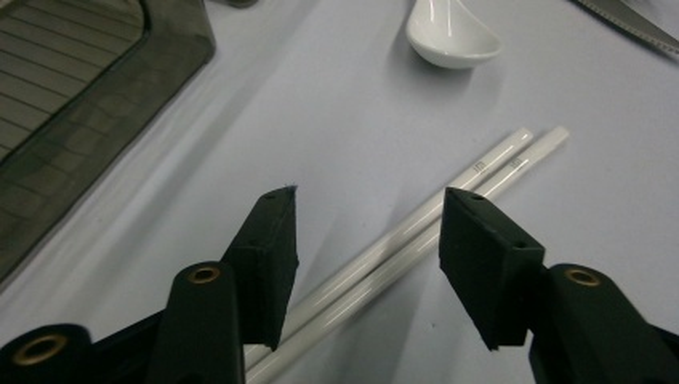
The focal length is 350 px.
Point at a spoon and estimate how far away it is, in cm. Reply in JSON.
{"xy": [450, 39], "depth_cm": 18.0}
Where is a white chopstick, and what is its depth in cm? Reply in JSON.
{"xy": [397, 266], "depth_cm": 12.7}
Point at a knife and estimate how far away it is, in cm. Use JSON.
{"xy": [639, 32], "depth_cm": 18.5}
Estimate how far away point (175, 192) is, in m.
0.138
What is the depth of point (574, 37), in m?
0.190
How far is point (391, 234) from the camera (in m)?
0.133
